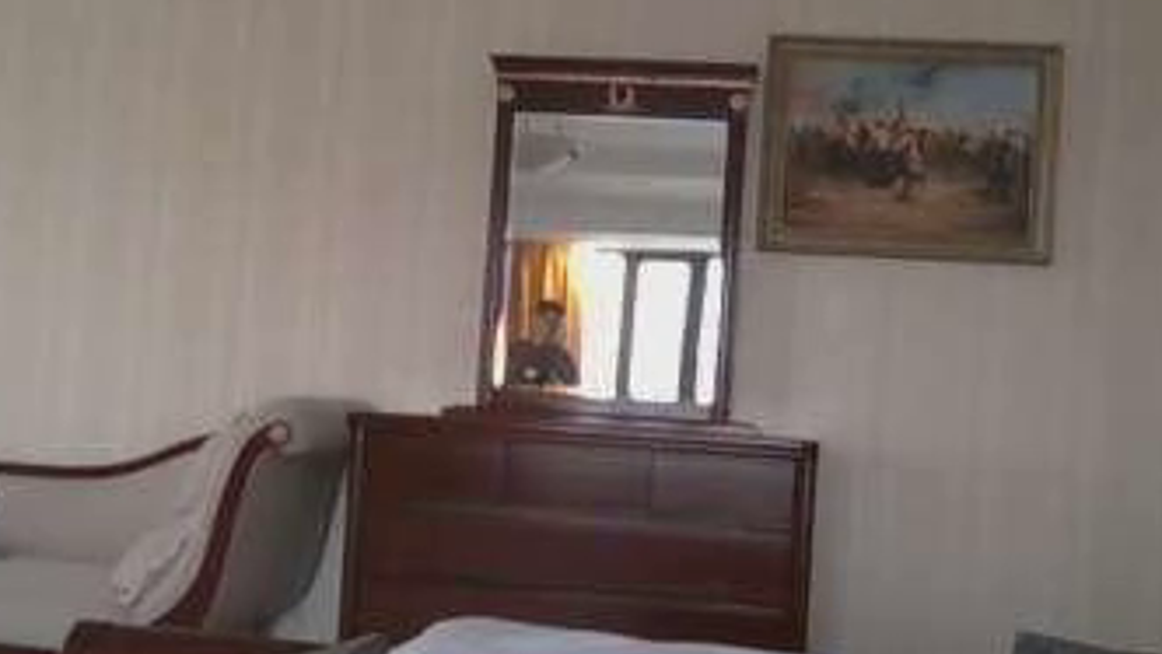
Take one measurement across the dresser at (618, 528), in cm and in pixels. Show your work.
Actual span ~ 109.3 cm
Opposite edges: (347, 521), (809, 534)
Span in pixels = sqrt((809 - 347)**2 + (534 - 521)**2) = 462 px
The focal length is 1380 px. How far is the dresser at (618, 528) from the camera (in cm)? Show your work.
Distance from the camera = focal length * actual span / span in pixels = 1380 * 109.3 / 462 = 326.5 cm
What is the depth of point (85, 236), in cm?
381.6
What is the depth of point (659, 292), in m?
3.653
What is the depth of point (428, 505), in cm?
327.6
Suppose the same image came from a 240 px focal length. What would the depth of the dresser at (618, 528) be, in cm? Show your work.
Distance from the camera = focal length * actual span / span in pixels = 240 * 109.3 / 462 = 56.8 cm
